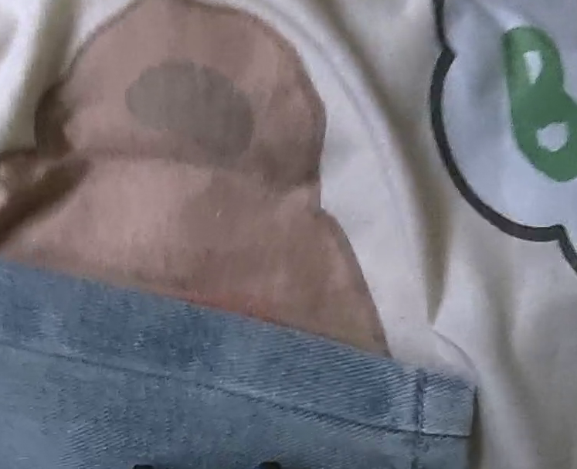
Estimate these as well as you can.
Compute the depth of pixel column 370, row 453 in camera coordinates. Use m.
Somewhere near 0.112 meters.
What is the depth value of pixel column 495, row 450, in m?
I'd estimate 0.115 meters.
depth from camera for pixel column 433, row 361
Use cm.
About 12.2 centimeters.
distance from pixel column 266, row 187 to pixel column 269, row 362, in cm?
4.9 centimeters
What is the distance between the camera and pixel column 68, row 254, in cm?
Maybe 13.0 centimeters.
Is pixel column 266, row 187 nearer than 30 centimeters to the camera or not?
yep
